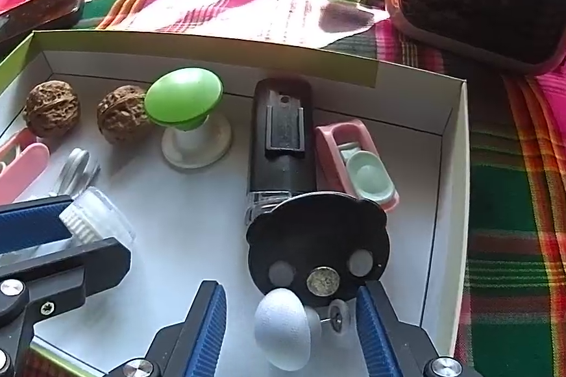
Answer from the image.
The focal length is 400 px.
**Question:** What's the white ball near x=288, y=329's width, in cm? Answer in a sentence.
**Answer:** The estimated width of the white ball near x=288, y=329 is 2.0 cm.

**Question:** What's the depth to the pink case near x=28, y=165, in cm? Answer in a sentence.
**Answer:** Seen from the camera, the pink case near x=28, y=165 lies at a depth of 16.5 cm.

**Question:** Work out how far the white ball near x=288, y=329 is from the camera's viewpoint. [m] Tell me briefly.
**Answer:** The depth of the white ball near x=288, y=329 is 0.109 m.

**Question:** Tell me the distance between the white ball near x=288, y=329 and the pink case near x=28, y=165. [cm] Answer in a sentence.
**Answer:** A string stretched from the white ball near x=288, y=329 to the pink case near x=28, y=165 would measure 14.7 cm.

